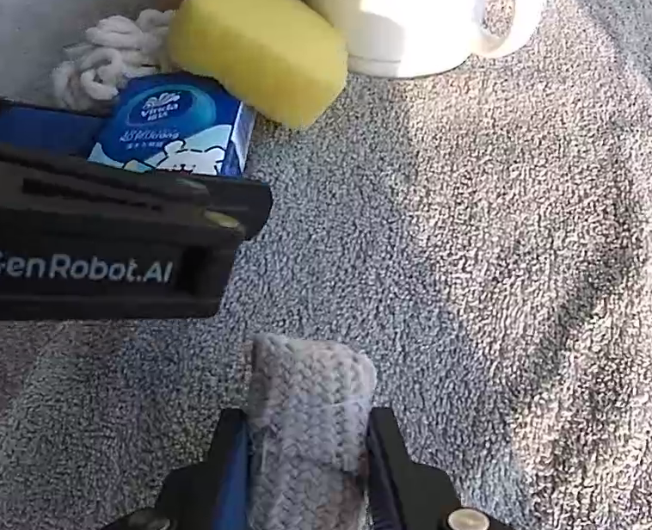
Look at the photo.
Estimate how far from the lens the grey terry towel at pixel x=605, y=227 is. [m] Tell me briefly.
Roughly 0.175 m.

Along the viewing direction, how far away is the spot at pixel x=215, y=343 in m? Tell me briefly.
0.156 m or so.

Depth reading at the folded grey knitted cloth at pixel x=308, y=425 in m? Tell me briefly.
About 0.109 m from the camera.

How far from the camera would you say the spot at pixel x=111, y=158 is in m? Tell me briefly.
Close to 0.165 m.

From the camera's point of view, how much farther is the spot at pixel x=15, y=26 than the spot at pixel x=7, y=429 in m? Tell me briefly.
Close to 0.151 m.

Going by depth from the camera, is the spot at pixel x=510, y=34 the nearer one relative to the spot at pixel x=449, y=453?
no

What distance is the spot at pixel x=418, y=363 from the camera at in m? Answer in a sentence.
The spot at pixel x=418, y=363 sits about 0.150 m away.

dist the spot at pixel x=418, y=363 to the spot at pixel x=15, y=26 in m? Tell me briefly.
0.338 m

